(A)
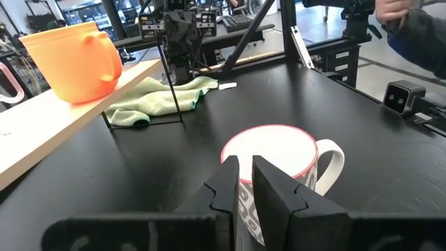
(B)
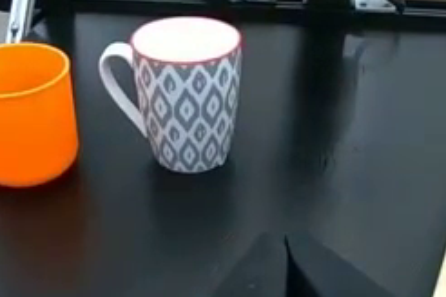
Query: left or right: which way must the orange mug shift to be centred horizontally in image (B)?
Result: right
